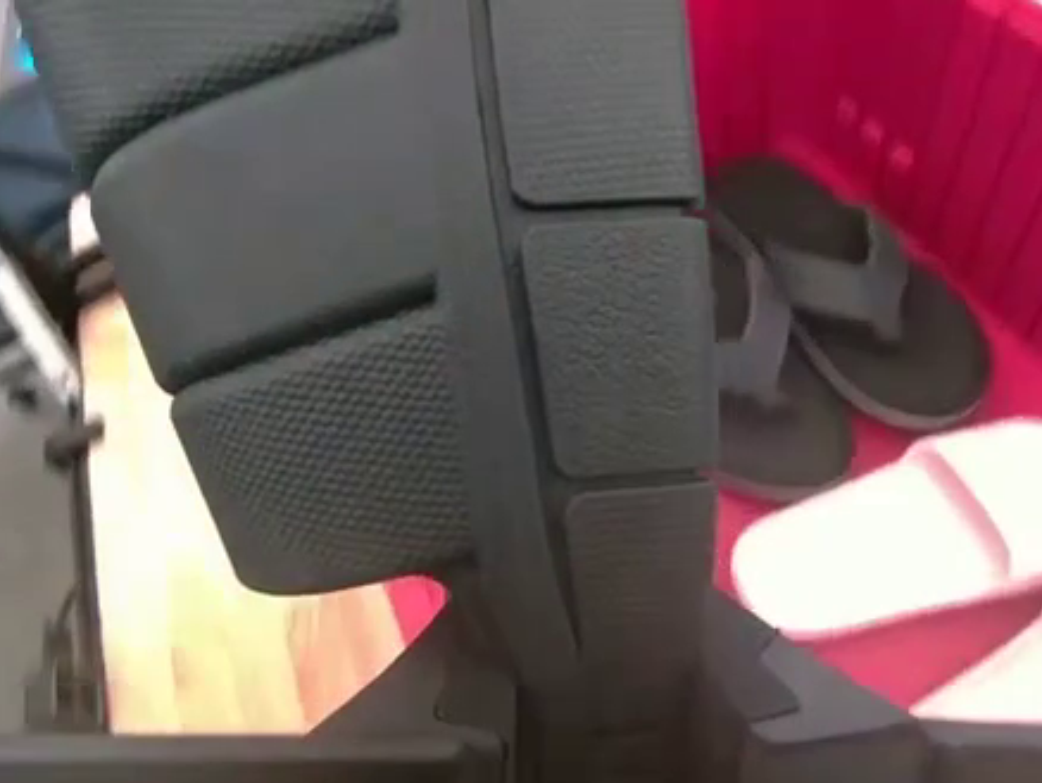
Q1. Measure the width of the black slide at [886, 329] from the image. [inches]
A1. 3.6 inches

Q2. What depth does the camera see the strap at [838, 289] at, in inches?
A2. 20.0 inches

